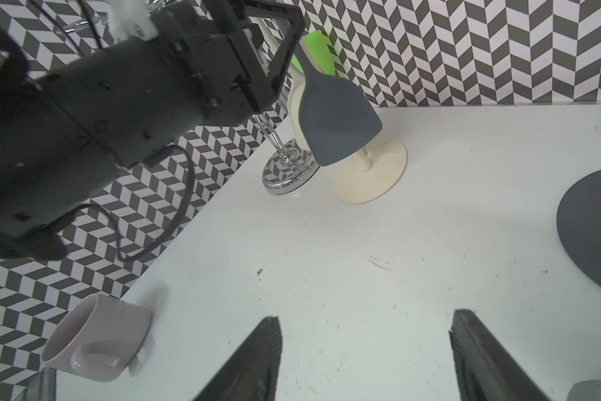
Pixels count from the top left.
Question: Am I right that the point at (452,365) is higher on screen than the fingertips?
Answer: no

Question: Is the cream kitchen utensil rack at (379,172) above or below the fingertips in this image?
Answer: above

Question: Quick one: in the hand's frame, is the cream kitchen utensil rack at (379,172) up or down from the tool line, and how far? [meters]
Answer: 0.113 m down

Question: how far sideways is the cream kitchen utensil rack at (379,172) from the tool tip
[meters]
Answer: 0.053 m to the right

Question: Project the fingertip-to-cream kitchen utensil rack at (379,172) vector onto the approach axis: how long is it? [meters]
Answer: about 0.321 m

